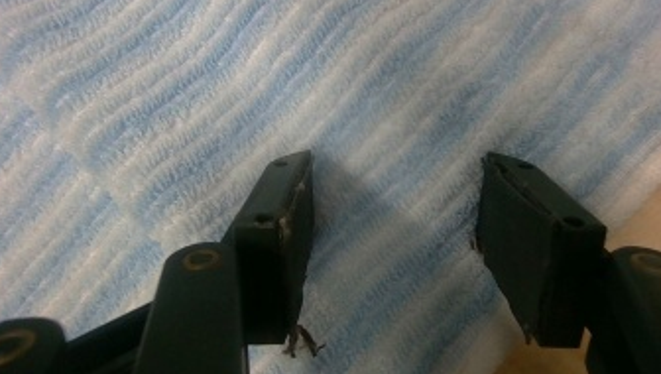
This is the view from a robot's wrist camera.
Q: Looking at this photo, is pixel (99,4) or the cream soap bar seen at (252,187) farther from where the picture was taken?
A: Not visible
Q: Tell me how far it is between pixel (331,235) and pixel (416,71). Use centimetres. Digits only.
A: 4.6
Q: In the actual world, pixel (42,156) is how far from pixel (650,138) (centimetres)? Digits only.
A: 16.6
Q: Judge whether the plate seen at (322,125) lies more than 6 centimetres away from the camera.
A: Plate not found
Q: Point to the cloth, then give the depth in centimetres.
A: (333,62), 11.1 centimetres
